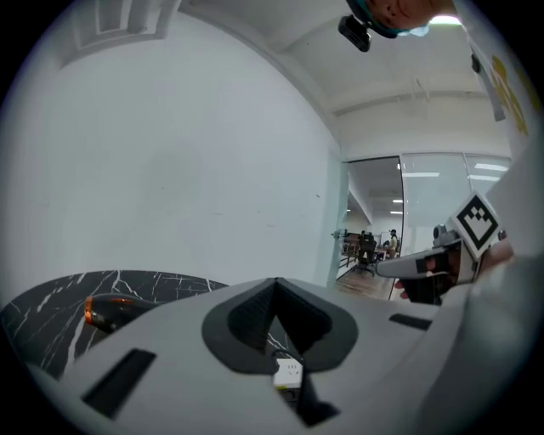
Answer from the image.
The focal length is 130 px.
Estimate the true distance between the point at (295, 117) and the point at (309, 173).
558 millimeters
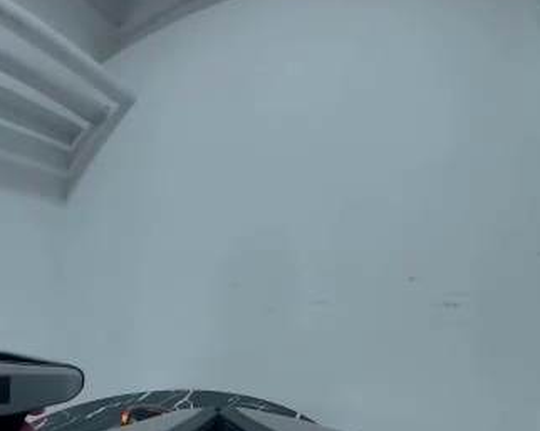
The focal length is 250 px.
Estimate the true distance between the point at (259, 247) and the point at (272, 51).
780 millimeters
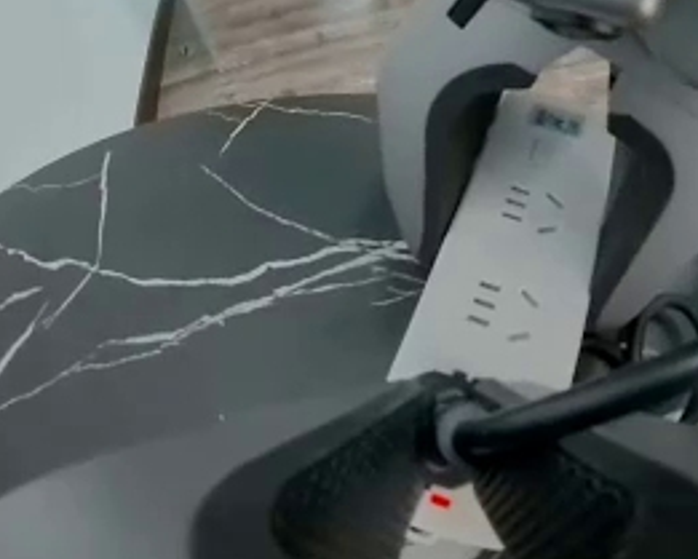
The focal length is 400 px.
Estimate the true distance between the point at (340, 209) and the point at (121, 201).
126 millimeters
